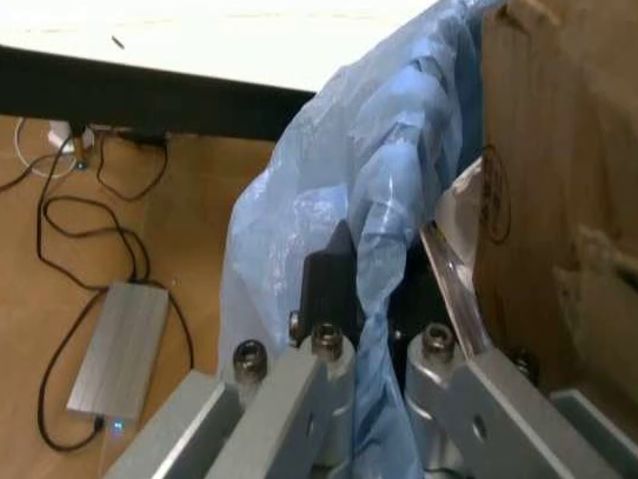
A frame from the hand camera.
distance camera to pixel <128, 141> (metres):
1.219
distance from pixel <437, 170> to the power brick located at <119, 354> (metres):
0.895
lens-to-power brick located at <119, 354> distance (metres):
0.854
pixel <155, 361> z distance from camera (metres):
0.901
sensor-to-pixel <181, 257> distance (metres):
1.068
